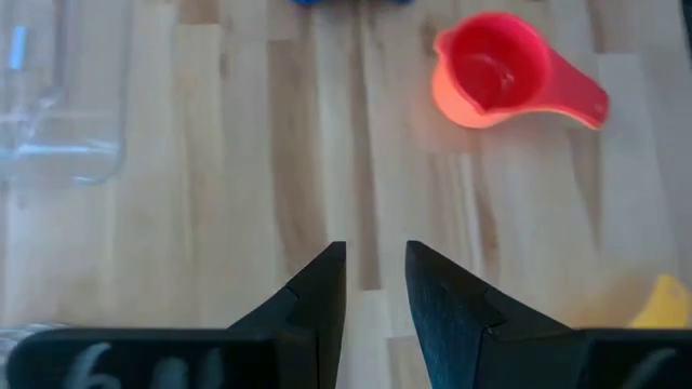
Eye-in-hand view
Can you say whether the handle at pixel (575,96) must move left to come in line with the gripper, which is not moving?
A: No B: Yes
B
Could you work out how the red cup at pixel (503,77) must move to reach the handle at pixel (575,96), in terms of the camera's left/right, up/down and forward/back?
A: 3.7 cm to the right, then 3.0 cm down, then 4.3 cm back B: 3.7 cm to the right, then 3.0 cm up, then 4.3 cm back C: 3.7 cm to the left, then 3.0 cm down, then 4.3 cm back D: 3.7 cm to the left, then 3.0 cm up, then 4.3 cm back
A
